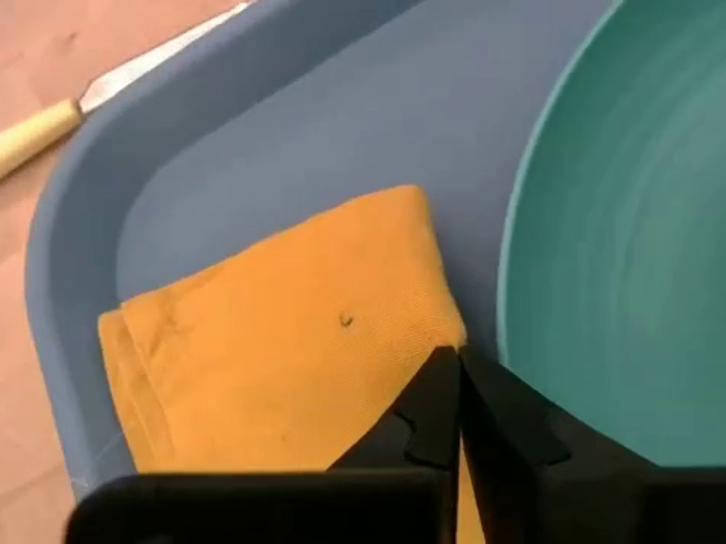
[request] Find the distance between the spot at pixel 236,339 and the camera.
1) 13.1 inches
2) 8.6 inches
3) 5.6 inches
4) 20.1 inches
[reply] 3)
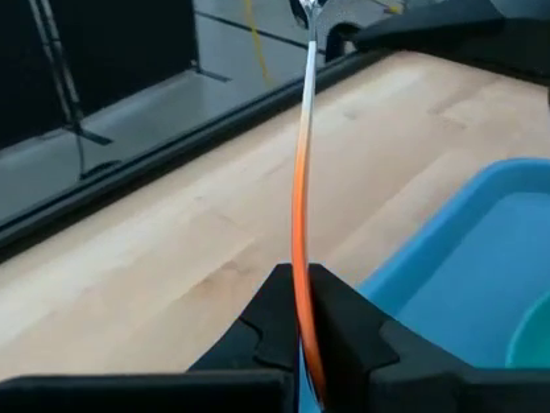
[request] Find the distance between the spot at pixel 487,21 and the camera.
1) 3.9 inches
2) 5.9 inches
[reply] 2)
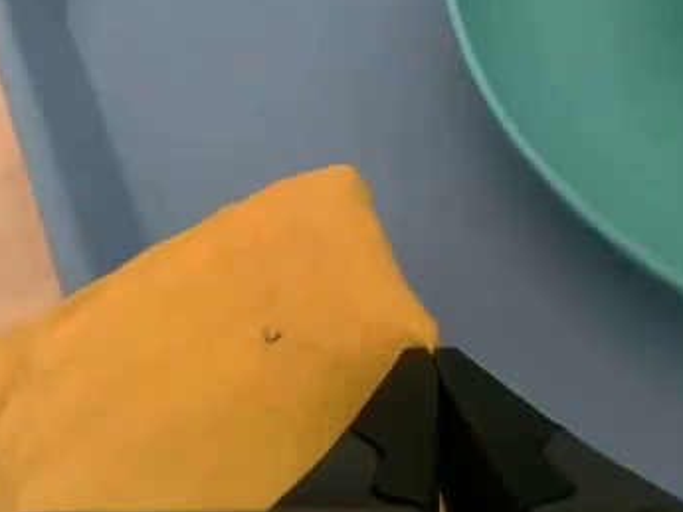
[request] Find the distance between the spot at pixel 179,20 and the camera.
1) 5.3 inches
2) 3.1 inches
3) 15.4 inches
4) 9.0 inches
[reply] 4)
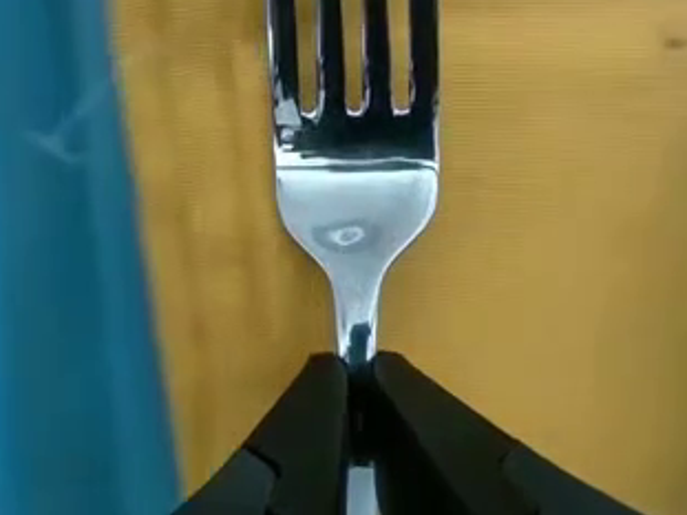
[request] Find the distance between the spot at pixel 425,122 and the camera.
1) 8.1 inches
2) 15.5 inches
3) 4.2 inches
4) 29.8 inches
[reply] 3)
